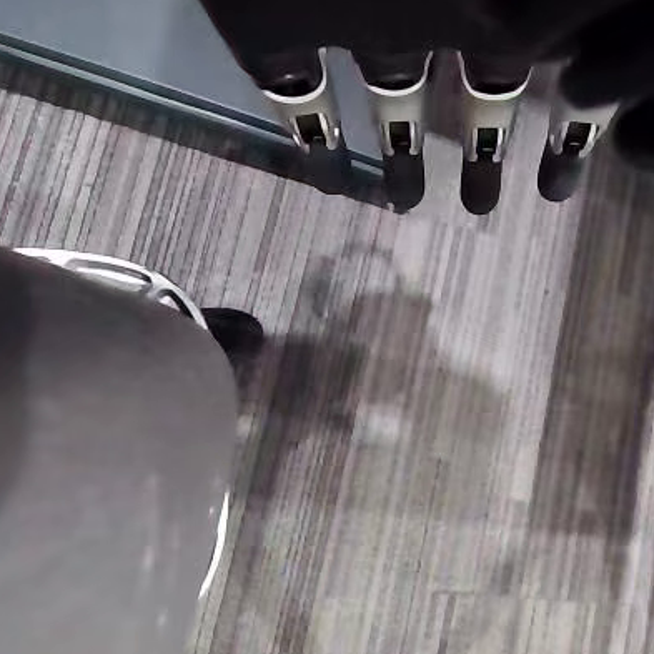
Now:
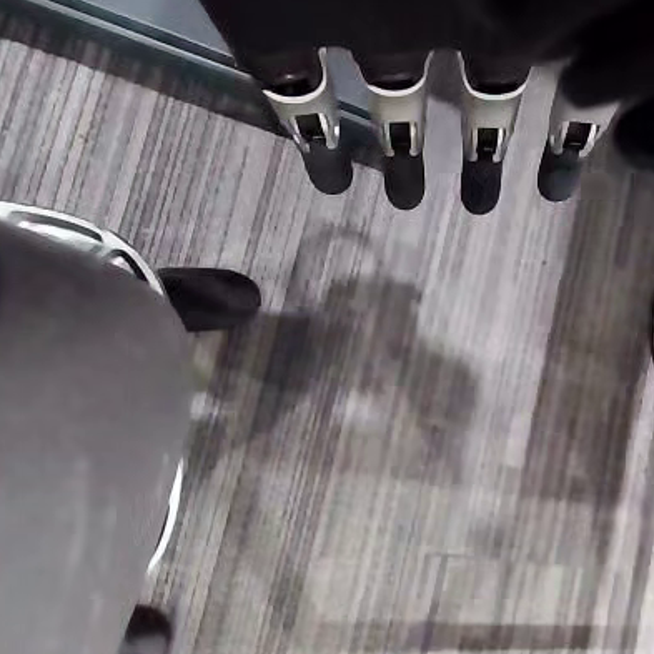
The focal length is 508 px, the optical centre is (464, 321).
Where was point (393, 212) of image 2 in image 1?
[394, 246]
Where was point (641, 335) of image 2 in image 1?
[648, 361]
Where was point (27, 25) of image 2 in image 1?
[35, 80]
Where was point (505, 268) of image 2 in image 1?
[507, 299]
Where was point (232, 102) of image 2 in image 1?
[233, 147]
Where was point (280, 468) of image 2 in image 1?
[284, 506]
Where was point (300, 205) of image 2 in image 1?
[301, 244]
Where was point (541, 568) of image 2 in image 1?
[553, 604]
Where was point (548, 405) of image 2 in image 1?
[555, 435]
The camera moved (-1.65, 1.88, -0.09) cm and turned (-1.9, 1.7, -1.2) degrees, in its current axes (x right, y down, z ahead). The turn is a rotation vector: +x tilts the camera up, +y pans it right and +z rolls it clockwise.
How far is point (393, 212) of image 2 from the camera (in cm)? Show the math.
Same point in image 1: (394, 246)
Lens distortion: small
With the camera's turn undone = (394, 246) rotated by (1.9, -1.7, 1.2) degrees = (380, 227)
Parallax in y = 227 - 212 = 15 px
Pixels from centre = 227 - 321 = -94 px
Depth = (focal length · move down - pixels from centre · move ahead) / parallax = (508 · 1.88 - (-94) · (-0.09)) / 15 = (955.04 - 8.46) / 15 = 946.58 / 15 = 63.1 cm
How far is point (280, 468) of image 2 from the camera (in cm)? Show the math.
Same point in image 1: (284, 506)
Lens distortion: small
With the camera's turn undone = (284, 506) rotated by (1.9, -1.7, 1.2) degrees = (265, 485)
Parallax in y = 485 - 468 = 17 px
Pixels from centre = 485 - 321 = 164 px
Depth = (focal length · move down - pixels from centre · move ahead) / parallax = (508 · 1.88 - 164 · (-0.09)) / 17 = (955.04 - (-14.76)) / 17 = 969.8 / 17 = 57.0 cm
